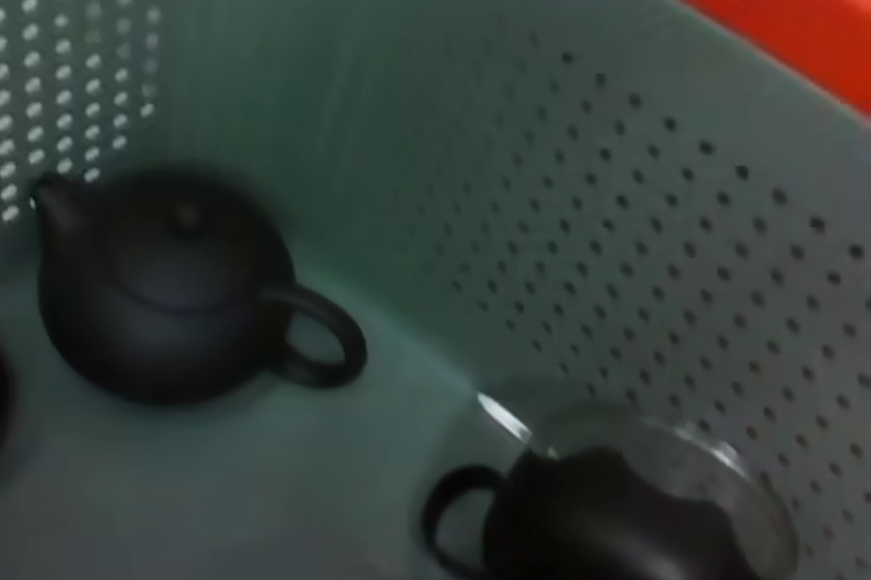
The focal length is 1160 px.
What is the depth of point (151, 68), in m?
0.366
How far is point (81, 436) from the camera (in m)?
0.355
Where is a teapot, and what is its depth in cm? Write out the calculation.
Position in the image: (170, 293)
Edges: (196, 174), (205, 399)
Size in the image = sqrt((205 - 196)**2 + (399 - 174)**2) = 225 px
Actual size ~ 6.9 cm
Distance = focal length * actual size / size in the image = 1160 * 6.9 / 225 = 35.6 cm
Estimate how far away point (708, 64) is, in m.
0.274
